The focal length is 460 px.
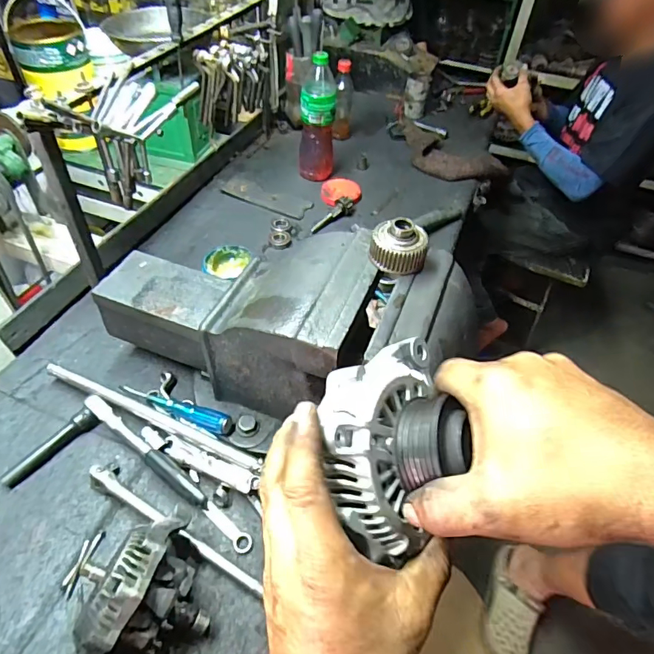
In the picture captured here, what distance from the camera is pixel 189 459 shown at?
626 mm

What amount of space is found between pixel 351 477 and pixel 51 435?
0.557 m

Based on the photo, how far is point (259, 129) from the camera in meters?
1.127

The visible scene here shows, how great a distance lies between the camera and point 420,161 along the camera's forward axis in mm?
1084

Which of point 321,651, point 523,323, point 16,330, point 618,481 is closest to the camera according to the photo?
point 618,481

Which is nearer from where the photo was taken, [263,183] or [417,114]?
[263,183]

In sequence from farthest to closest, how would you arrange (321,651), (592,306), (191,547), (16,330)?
(592,306)
(16,330)
(191,547)
(321,651)

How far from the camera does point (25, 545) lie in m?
0.554

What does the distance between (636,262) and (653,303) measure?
16.6 cm

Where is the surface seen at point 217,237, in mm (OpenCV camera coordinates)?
(-220, -180, 929)

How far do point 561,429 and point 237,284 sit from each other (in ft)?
1.501

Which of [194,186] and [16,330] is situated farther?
[194,186]

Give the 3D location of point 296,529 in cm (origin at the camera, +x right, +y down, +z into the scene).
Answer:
(-1.6, 10.9, 24.9)

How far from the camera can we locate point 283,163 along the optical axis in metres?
1.078

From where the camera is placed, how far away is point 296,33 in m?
1.024

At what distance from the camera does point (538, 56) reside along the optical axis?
1496 mm

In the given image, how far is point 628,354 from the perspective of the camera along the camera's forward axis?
170.8 centimetres

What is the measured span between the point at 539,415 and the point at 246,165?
982 mm

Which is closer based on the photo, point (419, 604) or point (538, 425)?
point (538, 425)

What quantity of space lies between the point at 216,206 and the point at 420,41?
114.5 cm

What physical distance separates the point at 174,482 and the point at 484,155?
0.979 m

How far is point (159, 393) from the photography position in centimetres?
69.2

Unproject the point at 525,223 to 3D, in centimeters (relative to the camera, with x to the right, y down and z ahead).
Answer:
(53.7, -27.9, 125.4)
